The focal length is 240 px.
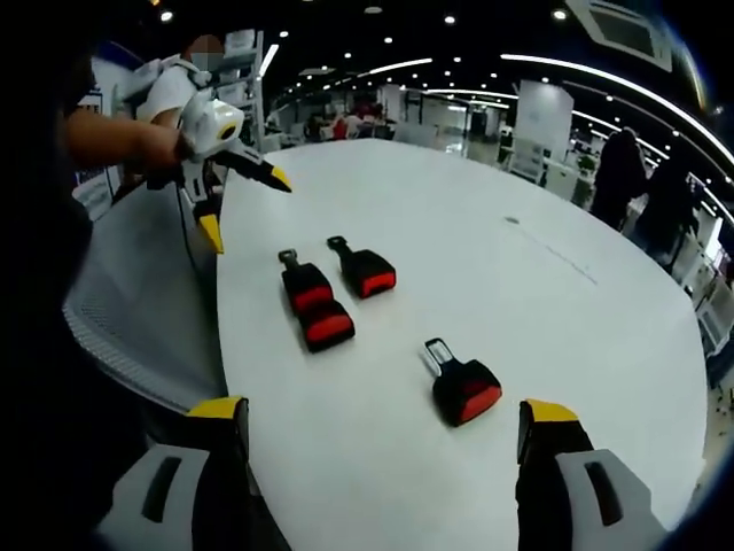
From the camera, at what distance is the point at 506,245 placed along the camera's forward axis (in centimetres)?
41.2

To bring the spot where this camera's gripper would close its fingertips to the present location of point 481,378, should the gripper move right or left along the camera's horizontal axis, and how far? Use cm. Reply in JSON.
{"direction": "right", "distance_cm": 8.7}

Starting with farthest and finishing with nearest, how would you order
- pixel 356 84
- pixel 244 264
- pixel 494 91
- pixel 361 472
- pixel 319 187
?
pixel 356 84
pixel 494 91
pixel 319 187
pixel 244 264
pixel 361 472

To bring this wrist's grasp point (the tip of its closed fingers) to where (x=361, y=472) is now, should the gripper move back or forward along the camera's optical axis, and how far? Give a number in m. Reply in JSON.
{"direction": "forward", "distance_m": 0.022}

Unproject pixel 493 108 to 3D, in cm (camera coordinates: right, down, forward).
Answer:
(265.6, -389.9, 385.3)

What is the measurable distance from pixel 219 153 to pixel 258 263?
18.6 cm

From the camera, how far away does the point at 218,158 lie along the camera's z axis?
0.257 meters

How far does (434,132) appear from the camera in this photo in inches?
58.37

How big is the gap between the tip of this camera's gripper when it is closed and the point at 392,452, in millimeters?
82

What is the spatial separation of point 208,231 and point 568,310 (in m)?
0.502

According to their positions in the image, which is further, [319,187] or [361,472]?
[319,187]

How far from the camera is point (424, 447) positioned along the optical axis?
0.163m

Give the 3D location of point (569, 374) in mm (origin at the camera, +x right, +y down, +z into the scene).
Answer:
(226, 104, 199)

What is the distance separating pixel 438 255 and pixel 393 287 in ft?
0.364

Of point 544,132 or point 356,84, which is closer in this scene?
point 544,132

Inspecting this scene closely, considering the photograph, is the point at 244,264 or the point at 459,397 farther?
the point at 244,264

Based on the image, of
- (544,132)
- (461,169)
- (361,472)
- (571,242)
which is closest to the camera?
(361,472)

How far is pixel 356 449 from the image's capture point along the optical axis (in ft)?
0.535

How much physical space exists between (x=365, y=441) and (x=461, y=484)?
89 mm

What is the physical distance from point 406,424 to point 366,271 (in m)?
0.178

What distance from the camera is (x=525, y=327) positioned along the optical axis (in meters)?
0.258

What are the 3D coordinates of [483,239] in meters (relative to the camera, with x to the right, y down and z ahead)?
(0.209, -0.086, 0.425)

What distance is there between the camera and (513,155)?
2.622m

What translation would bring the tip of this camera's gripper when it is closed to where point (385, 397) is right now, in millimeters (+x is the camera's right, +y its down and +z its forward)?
(7, 39, 75)

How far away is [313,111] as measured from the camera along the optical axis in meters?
4.796

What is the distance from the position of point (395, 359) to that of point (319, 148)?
149.8 cm

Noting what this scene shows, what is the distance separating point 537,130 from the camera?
3279mm
